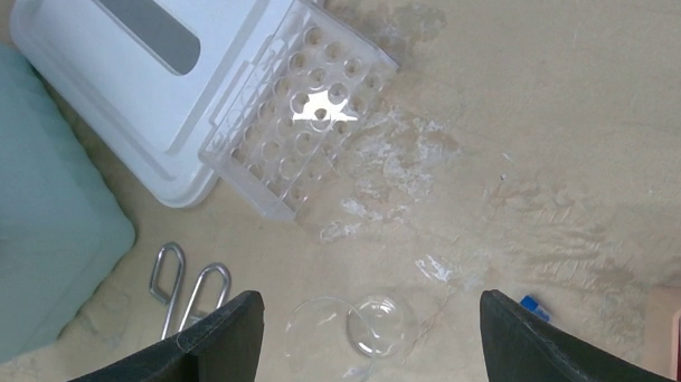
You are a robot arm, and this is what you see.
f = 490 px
(1) To keep a napkin apart from the teal plastic bin at (12,228), which side of the photo, left or right, should it be placed on? Return JSON.
Solution: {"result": "right"}
(2) Suppose a half-photo thumbnail must exclude the part of the teal plastic bin at (12,228). Which half, right or left, should it show? Return JSON.
Solution: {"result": "right"}
